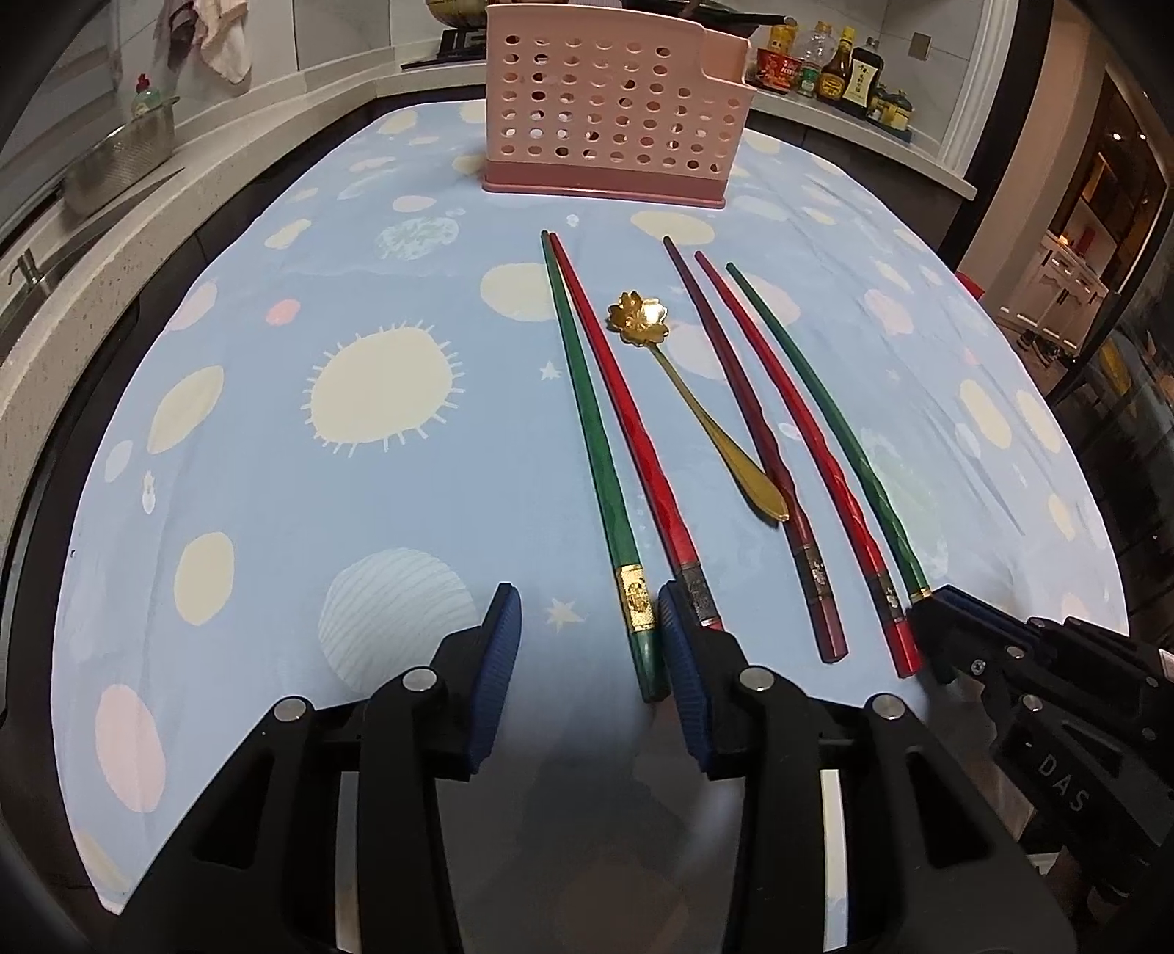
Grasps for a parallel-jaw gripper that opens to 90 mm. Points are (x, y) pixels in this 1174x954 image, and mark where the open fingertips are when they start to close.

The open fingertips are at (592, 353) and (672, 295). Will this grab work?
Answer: Yes

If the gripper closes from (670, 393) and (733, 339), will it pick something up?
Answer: No

